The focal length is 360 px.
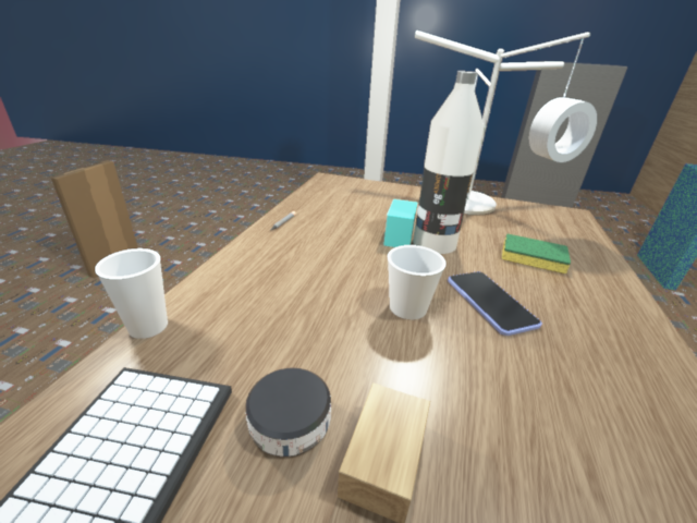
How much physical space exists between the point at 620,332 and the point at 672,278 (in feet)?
6.95

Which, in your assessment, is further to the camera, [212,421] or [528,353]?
[528,353]

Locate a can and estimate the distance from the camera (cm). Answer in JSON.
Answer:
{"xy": [289, 411], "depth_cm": 34.9}

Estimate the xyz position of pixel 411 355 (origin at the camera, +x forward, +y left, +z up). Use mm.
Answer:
(468, -81, -122)

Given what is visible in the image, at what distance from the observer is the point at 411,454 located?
0.31 m

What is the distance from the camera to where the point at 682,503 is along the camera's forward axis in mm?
327

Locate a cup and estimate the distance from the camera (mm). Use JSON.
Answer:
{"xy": [412, 286], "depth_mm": 489}

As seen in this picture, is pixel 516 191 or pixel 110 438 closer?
pixel 110 438

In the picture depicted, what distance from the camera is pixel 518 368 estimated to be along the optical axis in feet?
1.50

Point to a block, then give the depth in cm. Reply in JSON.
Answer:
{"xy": [400, 223], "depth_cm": 68.9}

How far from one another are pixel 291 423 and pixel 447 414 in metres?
0.17

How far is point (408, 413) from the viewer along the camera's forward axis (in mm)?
347

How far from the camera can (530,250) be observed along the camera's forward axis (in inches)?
26.85

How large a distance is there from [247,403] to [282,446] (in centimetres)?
5.4

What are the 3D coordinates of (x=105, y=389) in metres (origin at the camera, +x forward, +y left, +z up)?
(0.385, 0.259, -0.136)

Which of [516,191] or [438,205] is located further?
[516,191]

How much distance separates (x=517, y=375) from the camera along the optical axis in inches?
17.64

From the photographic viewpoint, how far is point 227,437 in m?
0.36

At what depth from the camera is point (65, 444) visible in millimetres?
330

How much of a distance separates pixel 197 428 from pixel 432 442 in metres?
0.23

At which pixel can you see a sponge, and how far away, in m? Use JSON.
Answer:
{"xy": [536, 253], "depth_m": 0.672}
